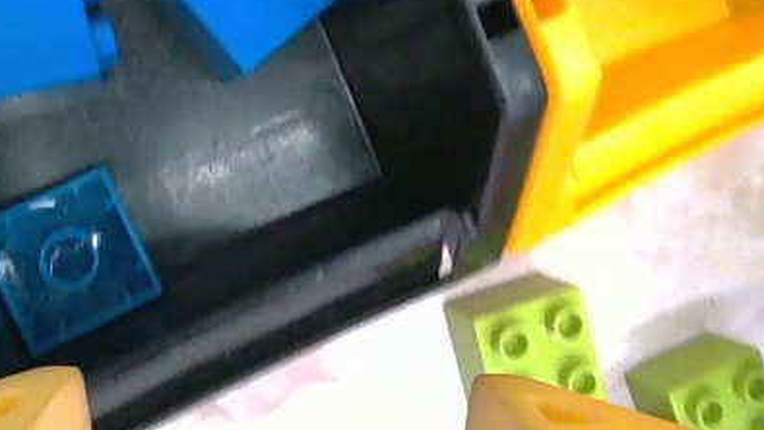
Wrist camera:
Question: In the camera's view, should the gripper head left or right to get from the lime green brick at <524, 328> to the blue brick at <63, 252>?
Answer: left

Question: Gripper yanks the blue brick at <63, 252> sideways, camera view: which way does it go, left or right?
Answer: right

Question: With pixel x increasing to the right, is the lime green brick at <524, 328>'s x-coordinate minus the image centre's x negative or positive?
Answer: positive

